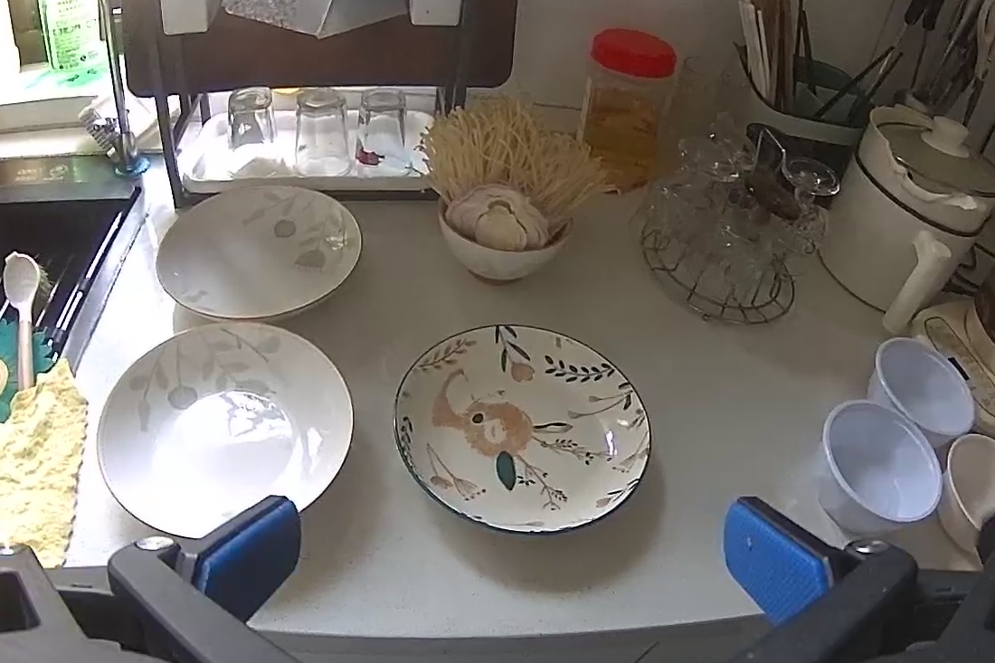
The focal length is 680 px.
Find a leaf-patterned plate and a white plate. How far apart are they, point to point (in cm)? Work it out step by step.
Leaf-patterned plate: pixel (517, 425), depth ≈ 49.8 cm
White plate: pixel (236, 412), depth ≈ 47.0 cm
Difference in the image plane ≈ 20.8 cm
Depth difference = 49.8 − 47.0 = 2.8 cm
Straight-line distance = √(difference in the image plane² + depth difference²) = √(20.8² + 2.8²) = 21.0 cm
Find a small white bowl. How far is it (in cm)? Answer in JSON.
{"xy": [985, 478], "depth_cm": 50.7}
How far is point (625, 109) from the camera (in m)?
0.690
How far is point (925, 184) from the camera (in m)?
0.568
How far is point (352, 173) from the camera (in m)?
0.671
